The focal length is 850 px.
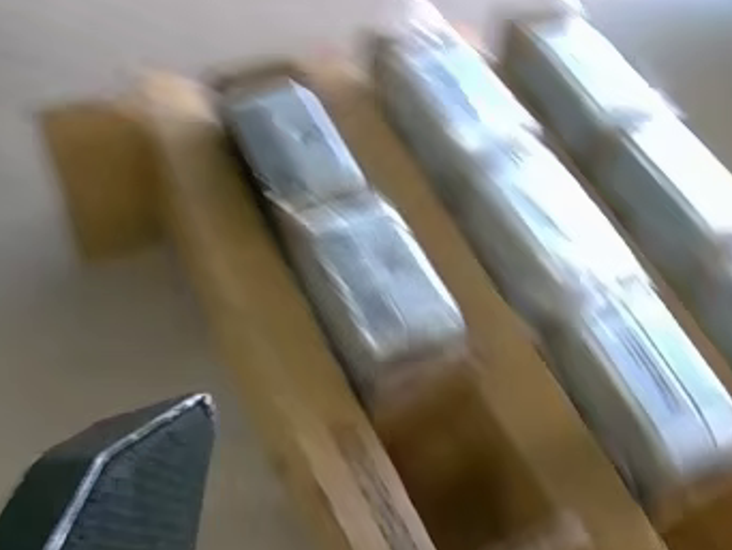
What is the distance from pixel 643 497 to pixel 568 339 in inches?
1.50

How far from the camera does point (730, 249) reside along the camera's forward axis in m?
0.195

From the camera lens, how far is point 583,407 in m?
0.178

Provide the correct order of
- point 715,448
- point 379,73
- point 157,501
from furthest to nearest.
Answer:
point 379,73 > point 715,448 > point 157,501

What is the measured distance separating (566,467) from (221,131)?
0.403 ft

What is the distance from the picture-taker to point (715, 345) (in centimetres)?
19.4

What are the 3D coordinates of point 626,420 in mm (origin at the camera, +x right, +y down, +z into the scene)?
(54, 30, 169)

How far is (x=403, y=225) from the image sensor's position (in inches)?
7.67

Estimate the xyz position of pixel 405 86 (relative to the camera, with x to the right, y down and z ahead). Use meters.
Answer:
(0.011, -0.049, 0.228)

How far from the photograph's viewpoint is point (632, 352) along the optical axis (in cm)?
18.1

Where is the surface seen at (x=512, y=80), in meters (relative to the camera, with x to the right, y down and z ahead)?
(0.043, -0.056, 0.249)

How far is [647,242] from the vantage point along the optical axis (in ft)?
0.691

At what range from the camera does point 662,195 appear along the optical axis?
209mm

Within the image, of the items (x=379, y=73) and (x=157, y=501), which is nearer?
(x=157, y=501)

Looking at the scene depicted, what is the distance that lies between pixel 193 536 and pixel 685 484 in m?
0.109

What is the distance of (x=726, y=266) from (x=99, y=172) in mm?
162

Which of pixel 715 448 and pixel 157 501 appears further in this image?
pixel 715 448

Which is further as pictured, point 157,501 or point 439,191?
point 439,191

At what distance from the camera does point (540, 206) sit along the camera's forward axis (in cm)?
20.3

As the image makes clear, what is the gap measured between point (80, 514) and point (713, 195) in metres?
0.181

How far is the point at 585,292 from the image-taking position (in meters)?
0.188

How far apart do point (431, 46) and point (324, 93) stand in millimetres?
32

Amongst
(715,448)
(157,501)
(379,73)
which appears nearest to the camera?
(157,501)
